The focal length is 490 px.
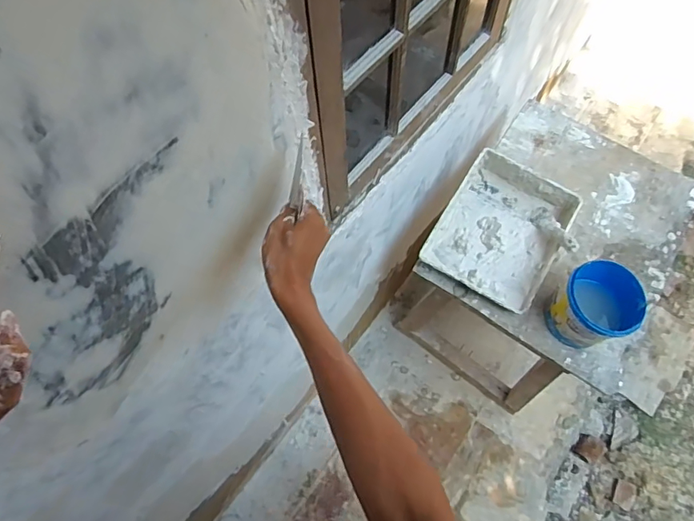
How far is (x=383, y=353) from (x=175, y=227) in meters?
1.168

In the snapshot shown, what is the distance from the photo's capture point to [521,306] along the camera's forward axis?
42.88 inches

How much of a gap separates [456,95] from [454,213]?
0.278m

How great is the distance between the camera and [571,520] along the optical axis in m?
1.523

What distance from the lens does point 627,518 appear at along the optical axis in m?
1.520

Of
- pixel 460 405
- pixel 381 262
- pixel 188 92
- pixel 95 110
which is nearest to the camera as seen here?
pixel 95 110

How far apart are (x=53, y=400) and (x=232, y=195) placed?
0.285m

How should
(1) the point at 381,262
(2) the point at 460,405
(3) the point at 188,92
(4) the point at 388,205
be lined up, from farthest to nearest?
(2) the point at 460,405 > (1) the point at 381,262 > (4) the point at 388,205 > (3) the point at 188,92

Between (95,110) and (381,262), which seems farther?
(381,262)

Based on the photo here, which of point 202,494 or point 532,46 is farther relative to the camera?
point 532,46

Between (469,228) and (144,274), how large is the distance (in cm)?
83.1

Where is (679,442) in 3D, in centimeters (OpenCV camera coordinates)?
(116.8, 64.0, 161.7)

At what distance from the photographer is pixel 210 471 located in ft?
3.691

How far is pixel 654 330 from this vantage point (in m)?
1.813

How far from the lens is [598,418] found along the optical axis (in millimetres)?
1633

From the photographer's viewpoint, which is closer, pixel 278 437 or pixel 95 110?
pixel 95 110

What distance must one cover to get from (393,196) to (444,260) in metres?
0.203

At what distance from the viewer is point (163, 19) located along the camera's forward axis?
38.1 centimetres

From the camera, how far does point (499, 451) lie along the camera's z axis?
58.27 inches

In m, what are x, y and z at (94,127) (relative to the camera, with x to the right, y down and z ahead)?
(-0.191, -0.102, 0.387)

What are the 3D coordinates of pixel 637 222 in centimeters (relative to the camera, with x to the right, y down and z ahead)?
(78.5, -10.3, 125.1)

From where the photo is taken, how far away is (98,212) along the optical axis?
438 millimetres

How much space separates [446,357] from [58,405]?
3.894ft
